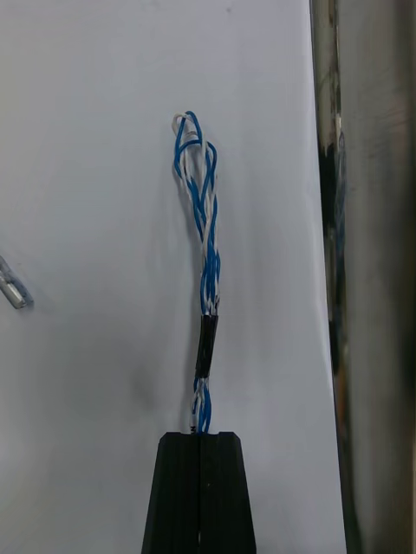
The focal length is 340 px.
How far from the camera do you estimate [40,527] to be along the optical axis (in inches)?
4.66

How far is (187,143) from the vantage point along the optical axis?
0.106 meters

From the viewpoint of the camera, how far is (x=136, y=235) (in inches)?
4.25

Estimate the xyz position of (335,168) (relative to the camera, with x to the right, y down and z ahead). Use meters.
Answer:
(0.044, -0.035, 0.110)

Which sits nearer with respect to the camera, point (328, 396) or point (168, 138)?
point (168, 138)

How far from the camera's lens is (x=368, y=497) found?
4.91 inches

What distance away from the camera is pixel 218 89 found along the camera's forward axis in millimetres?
105

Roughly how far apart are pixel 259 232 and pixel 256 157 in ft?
0.079

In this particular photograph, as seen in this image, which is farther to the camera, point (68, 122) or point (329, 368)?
point (329, 368)

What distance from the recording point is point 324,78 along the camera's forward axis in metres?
0.106

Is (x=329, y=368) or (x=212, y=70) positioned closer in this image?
(x=212, y=70)

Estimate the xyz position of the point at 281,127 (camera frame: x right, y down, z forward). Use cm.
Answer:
(2.6, -4.8, 10.9)

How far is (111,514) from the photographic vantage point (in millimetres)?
121

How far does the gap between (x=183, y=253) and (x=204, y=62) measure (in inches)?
2.30

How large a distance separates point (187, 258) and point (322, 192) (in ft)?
0.165

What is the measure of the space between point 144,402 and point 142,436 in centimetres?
1.3

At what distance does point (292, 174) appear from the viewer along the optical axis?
0.112m

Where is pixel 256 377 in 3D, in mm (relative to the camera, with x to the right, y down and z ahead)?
(20, 36, 121)

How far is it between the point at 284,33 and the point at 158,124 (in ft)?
0.159

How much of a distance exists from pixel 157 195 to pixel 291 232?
46 mm

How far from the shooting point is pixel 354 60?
0.099 m
